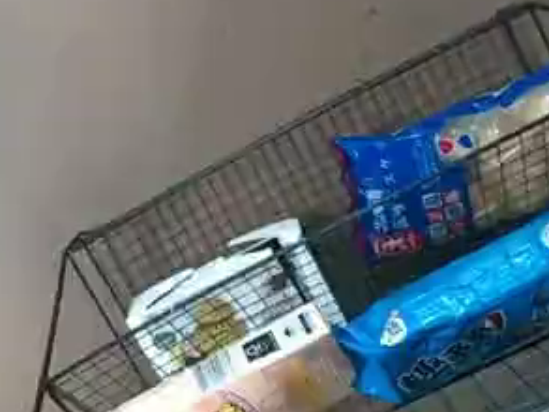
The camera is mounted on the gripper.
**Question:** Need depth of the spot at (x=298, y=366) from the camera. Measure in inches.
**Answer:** approx. 17.4 in

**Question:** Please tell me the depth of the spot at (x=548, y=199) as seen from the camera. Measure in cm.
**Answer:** approx. 59.0 cm

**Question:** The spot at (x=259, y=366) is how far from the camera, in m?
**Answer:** approx. 0.432 m

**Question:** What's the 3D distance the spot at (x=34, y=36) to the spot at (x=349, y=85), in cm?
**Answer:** approx. 26.6 cm

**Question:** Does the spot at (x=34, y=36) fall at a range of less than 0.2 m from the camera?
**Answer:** no

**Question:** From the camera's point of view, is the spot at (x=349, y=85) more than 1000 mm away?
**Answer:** no

